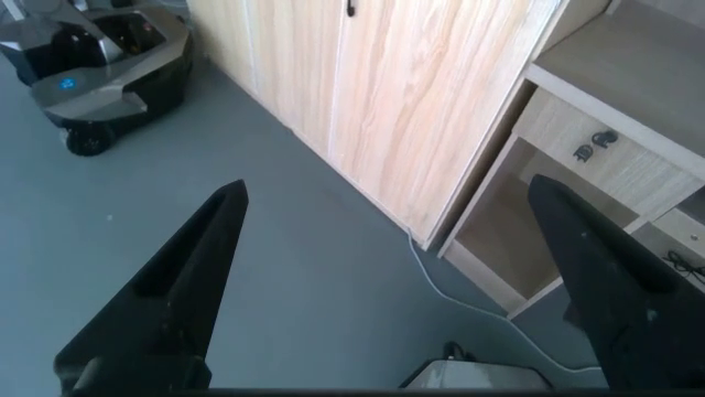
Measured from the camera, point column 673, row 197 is sixty-one centimetres away.
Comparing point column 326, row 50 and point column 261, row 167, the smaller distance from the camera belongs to point column 326, row 50.
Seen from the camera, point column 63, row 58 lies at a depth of one hundred twenty-one centimetres.
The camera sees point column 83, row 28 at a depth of one hundred eleven centimetres.
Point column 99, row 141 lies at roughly one hundred sixteen centimetres from the camera.
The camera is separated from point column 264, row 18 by one hundred seven centimetres.
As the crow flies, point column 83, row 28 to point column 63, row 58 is eighteen centimetres.
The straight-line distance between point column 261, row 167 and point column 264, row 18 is forty-six centimetres.
